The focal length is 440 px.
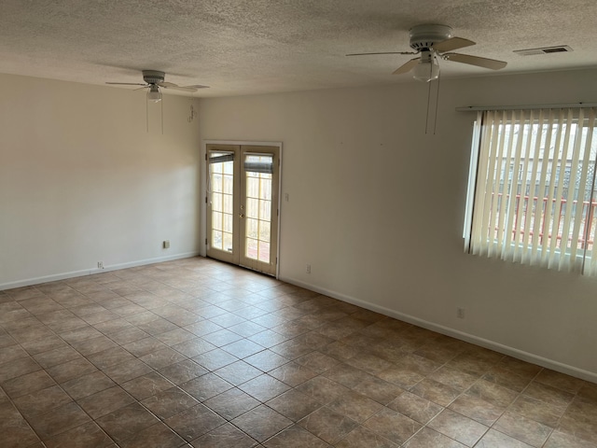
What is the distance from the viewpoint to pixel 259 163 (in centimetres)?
659

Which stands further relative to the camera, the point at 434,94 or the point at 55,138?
the point at 55,138

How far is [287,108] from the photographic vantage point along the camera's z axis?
6.08 metres

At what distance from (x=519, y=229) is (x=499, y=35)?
198 centimetres

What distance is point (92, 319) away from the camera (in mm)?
4820

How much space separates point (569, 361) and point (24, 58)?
5.89m

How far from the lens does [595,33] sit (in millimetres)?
2703

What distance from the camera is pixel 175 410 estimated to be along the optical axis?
3238 mm

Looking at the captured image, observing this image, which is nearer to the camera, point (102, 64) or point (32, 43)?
point (32, 43)

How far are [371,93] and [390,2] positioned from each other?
2923 mm

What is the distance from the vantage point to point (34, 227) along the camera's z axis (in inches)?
228

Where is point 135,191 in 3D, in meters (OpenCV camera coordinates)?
(-2.52, -0.50, 6.75)

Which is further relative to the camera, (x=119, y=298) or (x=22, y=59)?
(x=119, y=298)

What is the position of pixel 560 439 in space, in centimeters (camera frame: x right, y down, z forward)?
(186, 153, 311)

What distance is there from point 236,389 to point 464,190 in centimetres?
296

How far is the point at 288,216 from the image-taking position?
6.32 metres

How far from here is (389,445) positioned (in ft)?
9.62

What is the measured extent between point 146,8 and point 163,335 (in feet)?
10.3

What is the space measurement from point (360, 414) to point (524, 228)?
7.68 feet

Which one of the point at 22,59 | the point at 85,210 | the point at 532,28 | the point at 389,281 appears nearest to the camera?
the point at 532,28

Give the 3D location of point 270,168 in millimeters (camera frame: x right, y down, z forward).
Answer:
(-422, -822, 6461)

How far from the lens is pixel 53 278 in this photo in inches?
238

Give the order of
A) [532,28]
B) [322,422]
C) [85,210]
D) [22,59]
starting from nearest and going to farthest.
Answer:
[532,28] < [322,422] < [22,59] < [85,210]
